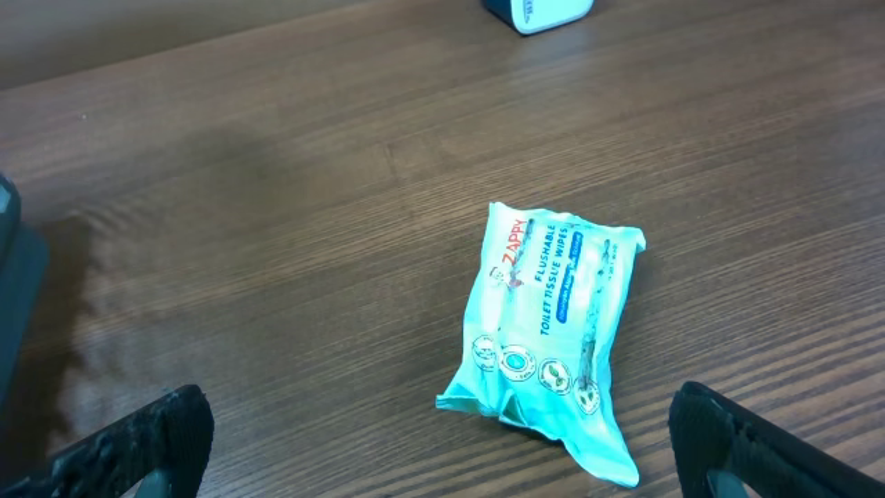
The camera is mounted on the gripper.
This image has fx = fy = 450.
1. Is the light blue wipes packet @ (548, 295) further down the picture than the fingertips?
No.
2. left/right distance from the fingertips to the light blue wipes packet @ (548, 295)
Just about 1.8 inches right.
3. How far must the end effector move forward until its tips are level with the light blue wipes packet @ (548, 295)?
The light blue wipes packet @ (548, 295) is 3.6 inches ahead.
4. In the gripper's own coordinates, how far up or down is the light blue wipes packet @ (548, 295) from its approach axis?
The up/down move of the end effector in its own frame that lines it up with the light blue wipes packet @ (548, 295) is 1.1 inches down.
